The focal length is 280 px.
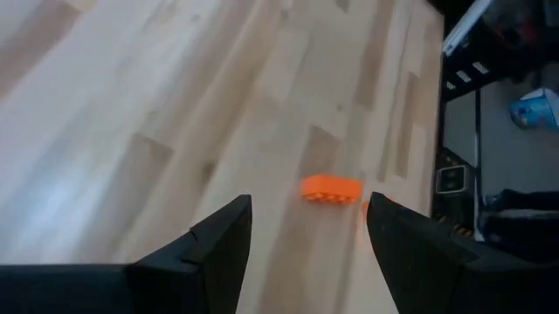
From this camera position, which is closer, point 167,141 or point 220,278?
point 220,278

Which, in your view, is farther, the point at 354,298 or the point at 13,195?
the point at 354,298

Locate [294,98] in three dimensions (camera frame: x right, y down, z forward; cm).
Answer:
(1.6, -7.9, 36.2)

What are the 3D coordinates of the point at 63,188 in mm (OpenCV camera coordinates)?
(-175, 23, 224)

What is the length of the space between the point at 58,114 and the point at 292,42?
0.280 m

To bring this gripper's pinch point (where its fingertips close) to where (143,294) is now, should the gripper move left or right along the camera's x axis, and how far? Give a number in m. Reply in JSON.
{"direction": "left", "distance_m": 0.029}

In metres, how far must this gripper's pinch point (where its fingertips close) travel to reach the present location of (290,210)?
0.210

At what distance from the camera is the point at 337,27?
1.446 ft

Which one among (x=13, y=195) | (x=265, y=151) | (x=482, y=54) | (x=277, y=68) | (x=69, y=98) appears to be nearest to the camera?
(x=13, y=195)

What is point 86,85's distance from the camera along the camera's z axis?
0.251 m

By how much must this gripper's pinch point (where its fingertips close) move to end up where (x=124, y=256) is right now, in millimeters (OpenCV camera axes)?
(-140, 61, 121)

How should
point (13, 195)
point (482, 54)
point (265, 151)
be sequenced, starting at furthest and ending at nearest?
point (482, 54), point (265, 151), point (13, 195)

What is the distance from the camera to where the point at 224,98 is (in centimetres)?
31.4

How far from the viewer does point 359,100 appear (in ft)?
1.378

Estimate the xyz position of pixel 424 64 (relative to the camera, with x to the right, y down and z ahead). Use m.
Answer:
(0.272, -0.181, 0.535)

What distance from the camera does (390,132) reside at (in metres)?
0.435

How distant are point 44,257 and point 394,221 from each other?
0.817 ft

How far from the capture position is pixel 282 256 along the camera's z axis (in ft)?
0.974

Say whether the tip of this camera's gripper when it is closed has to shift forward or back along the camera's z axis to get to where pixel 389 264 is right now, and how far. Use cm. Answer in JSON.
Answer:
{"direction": "back", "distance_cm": 2.1}

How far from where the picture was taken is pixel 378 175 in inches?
15.63

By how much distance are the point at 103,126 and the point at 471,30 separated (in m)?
0.682

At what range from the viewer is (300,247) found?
309 mm

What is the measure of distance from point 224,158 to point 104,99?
4.80 inches

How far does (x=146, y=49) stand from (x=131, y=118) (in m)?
0.078

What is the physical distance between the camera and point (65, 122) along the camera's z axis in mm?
236

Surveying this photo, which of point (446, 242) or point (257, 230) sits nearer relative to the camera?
point (446, 242)

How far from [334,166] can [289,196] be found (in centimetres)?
8.1
